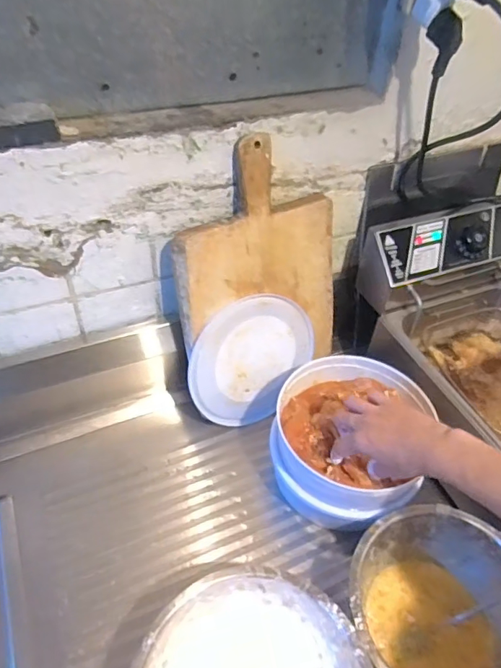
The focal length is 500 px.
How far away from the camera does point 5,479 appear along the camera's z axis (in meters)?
0.711

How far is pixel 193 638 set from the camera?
60.2 centimetres

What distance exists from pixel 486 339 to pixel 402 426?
0.384m

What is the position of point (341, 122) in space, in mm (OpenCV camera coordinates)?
(119, -279, 656)

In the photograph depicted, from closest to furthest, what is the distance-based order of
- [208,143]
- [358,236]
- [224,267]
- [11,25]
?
1. [11,25]
2. [208,143]
3. [224,267]
4. [358,236]

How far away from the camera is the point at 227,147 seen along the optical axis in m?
0.611

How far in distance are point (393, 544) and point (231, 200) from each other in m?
0.489

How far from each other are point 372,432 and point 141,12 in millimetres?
504

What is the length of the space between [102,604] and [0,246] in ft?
1.436

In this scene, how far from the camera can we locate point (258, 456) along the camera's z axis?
755 millimetres

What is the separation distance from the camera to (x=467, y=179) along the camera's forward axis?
814 mm

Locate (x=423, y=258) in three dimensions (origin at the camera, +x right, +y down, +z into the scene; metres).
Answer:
(0.262, -0.114, 0.753)

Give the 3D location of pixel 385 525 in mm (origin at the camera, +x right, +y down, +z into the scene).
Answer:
(159, 226, 588)

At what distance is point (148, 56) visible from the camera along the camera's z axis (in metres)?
0.544

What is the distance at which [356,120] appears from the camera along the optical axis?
2.178 feet

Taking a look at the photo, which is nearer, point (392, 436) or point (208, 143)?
point (392, 436)

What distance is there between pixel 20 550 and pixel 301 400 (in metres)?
0.420

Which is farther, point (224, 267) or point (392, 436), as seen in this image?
point (224, 267)

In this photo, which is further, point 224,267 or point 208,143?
point 224,267

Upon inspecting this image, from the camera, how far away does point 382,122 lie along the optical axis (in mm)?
687

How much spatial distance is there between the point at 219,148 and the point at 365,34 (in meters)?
0.247

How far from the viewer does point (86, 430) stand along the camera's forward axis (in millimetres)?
769

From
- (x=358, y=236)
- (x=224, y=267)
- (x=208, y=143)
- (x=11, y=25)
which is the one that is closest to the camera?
(x=11, y=25)
